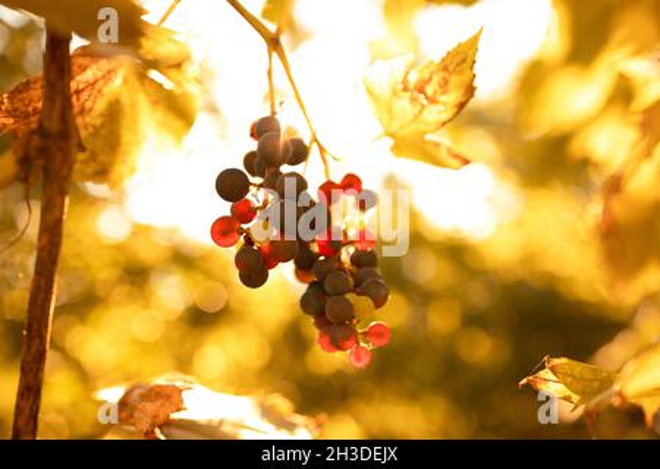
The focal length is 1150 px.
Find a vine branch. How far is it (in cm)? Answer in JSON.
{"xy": [50, 224], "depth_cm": 45.9}
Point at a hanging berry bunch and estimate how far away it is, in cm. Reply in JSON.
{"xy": [305, 239], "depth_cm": 52.7}
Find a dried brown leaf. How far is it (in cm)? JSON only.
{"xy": [150, 406], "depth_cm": 55.4}
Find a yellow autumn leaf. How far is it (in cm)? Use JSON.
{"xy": [423, 101], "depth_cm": 53.6}
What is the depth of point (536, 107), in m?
0.622
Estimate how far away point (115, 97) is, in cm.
58.4
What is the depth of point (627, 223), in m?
0.414
